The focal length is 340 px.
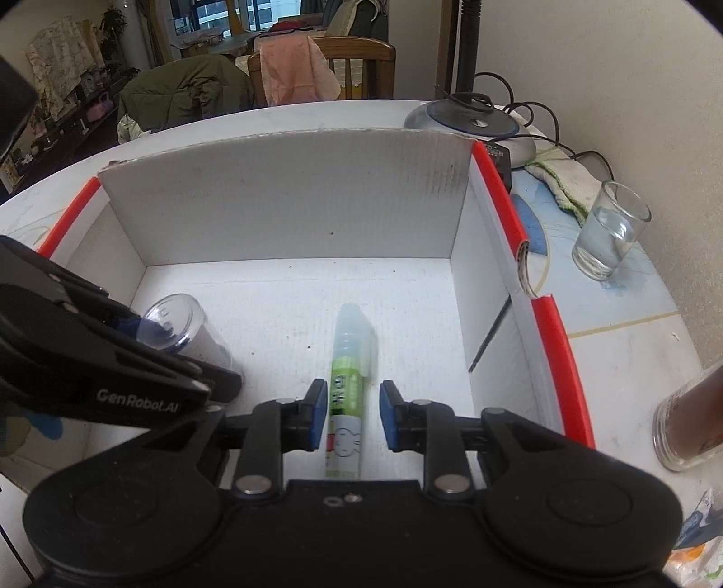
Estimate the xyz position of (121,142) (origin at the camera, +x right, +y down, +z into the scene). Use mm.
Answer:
(-936, -670, 989)

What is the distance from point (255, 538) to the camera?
43 mm

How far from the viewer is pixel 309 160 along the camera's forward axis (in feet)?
0.67

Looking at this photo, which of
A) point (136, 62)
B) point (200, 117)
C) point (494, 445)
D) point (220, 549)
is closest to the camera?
point (220, 549)

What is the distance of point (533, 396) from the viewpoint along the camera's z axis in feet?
0.38

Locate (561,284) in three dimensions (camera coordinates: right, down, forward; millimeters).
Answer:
(181, -22, 255)

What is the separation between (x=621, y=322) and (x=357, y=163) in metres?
0.26

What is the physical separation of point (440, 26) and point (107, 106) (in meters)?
3.59

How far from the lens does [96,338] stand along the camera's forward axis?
8.8cm

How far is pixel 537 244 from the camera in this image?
0.28 m

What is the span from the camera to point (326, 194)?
224 mm

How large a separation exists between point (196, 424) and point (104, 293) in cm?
13.6

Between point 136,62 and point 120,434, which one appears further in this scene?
point 136,62

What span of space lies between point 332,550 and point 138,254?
1.012 ft

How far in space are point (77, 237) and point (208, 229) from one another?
10.9 cm

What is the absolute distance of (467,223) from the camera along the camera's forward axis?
214 mm

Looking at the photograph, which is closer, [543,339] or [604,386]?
[543,339]

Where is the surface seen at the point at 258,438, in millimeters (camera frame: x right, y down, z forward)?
(-23, 31, 74)

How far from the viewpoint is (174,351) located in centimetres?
15.0

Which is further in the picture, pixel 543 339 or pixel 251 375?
pixel 251 375

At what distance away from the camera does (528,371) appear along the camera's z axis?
0.406ft

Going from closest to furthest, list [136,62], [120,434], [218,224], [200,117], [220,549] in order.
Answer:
[220,549]
[120,434]
[218,224]
[200,117]
[136,62]

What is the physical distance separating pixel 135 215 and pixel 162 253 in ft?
0.15
